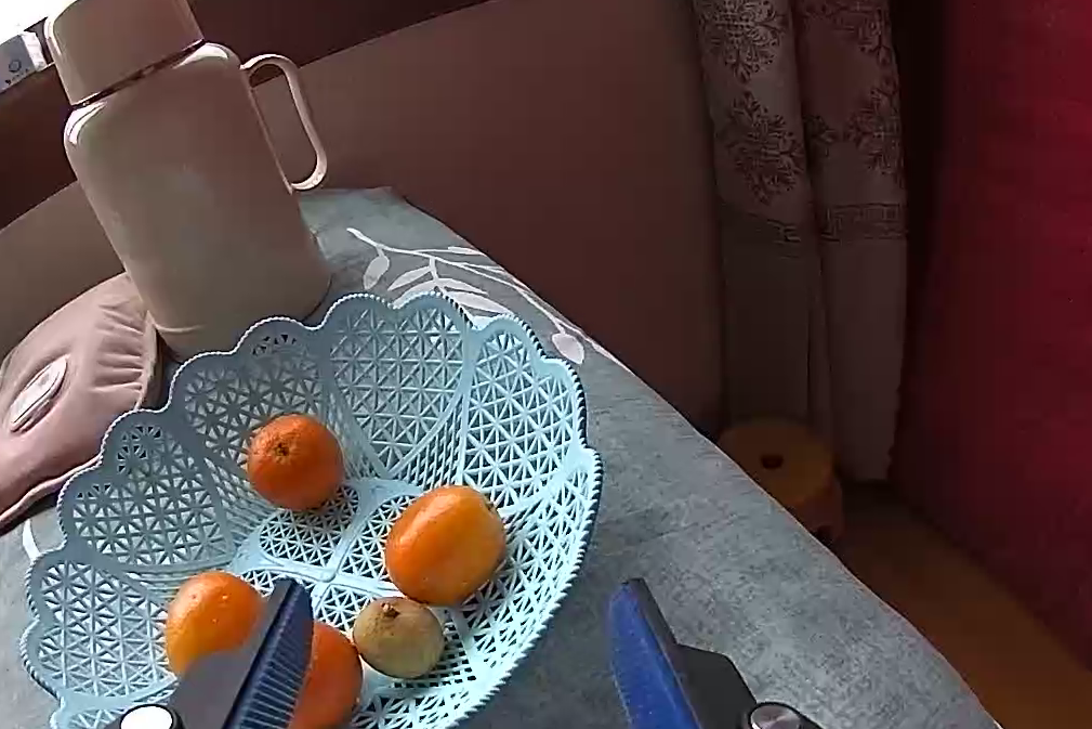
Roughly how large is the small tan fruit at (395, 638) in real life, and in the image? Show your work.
Actual size ≈ 2.8 cm
Edges: (353, 638), (443, 638)
Size in pixels = 443 - 353 = 90 px
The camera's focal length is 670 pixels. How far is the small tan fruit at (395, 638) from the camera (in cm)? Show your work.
Depth = focal length × actual size / size in pixels = 670 × 2.8 / 90 = 20.8 cm
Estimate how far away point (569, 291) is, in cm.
83.2
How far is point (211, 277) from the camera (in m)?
0.373
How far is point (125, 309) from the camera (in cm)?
41.7
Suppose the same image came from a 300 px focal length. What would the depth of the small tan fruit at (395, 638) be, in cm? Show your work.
Depth = focal length × actual size / size in pixels = 300 × 2.8 / 90 = 9.3 cm
